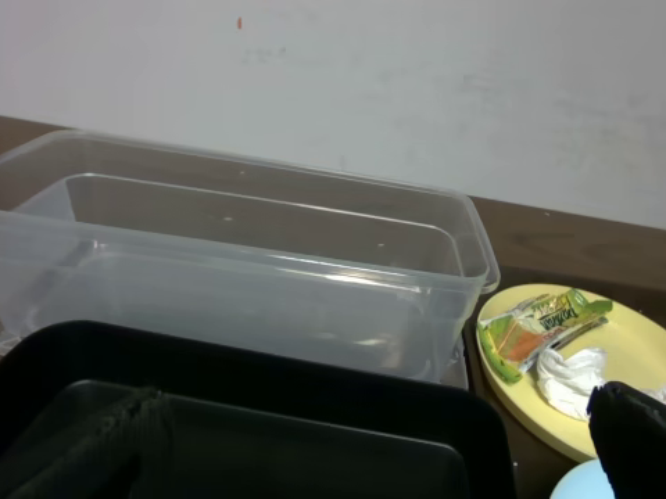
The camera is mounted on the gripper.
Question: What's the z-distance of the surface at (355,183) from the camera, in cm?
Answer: Around 36.7 centimeters.

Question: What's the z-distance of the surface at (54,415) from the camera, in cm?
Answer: Around 27.5 centimeters.

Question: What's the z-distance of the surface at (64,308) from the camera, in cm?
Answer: Around 31.8 centimeters.

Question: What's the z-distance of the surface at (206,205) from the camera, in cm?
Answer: Around 40.9 centimeters.

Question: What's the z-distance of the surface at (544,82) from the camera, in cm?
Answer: Around 52.1 centimeters.

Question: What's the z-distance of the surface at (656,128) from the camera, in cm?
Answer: Around 52.6 centimeters.

